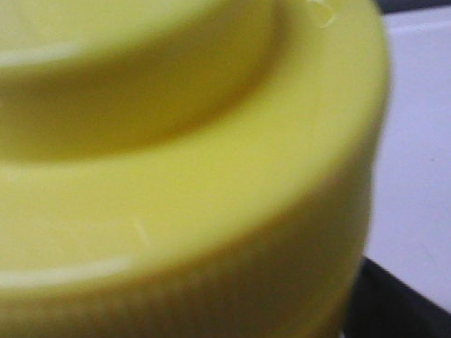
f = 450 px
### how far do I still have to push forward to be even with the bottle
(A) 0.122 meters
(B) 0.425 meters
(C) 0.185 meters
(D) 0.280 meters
A

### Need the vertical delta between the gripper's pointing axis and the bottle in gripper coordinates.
Up by 0.005 meters.

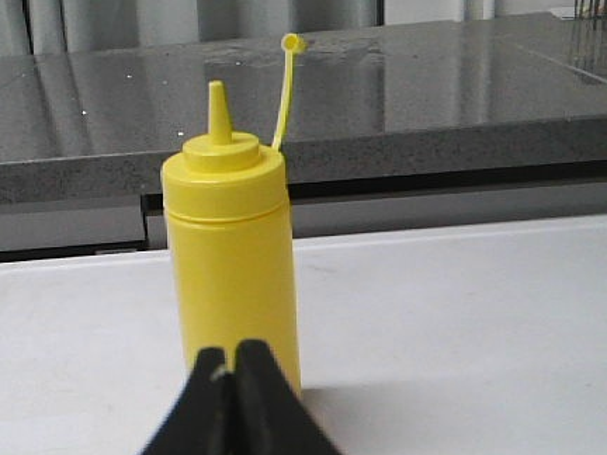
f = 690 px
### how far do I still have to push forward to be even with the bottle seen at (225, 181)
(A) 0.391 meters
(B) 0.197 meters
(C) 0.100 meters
B

